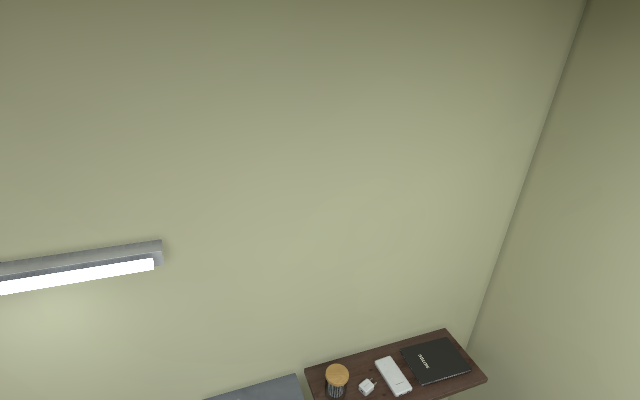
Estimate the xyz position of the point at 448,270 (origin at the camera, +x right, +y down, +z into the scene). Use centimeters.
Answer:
(46.2, 25.3, 128.4)

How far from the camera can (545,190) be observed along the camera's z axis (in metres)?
1.14

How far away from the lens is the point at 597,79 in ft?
3.13

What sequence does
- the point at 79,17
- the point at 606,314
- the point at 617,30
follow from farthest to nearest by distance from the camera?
the point at 606,314
the point at 617,30
the point at 79,17

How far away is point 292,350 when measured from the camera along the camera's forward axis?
1.19 meters

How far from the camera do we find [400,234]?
111.5cm

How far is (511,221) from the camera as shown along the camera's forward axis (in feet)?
4.18

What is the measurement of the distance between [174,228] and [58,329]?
1.230 feet

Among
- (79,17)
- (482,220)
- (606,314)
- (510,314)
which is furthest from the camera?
(510,314)

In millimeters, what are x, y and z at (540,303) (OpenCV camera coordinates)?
(742, 348, 1202)

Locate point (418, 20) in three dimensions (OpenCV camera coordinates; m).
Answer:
(0.226, -0.411, 0.818)

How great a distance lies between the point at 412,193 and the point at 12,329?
105.3 centimetres

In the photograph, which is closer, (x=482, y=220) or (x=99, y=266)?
(x=99, y=266)

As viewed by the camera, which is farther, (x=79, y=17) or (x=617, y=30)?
(x=617, y=30)

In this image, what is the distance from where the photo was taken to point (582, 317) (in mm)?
1072

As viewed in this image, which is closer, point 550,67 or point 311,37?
point 311,37

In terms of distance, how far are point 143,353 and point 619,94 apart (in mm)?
1427

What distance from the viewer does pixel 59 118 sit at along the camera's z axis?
66.3cm

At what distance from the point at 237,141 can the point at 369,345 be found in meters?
0.93

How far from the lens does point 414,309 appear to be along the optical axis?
1.32m

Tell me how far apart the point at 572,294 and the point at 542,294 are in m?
0.11

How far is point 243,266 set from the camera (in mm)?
962

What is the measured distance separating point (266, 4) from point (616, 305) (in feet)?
3.84
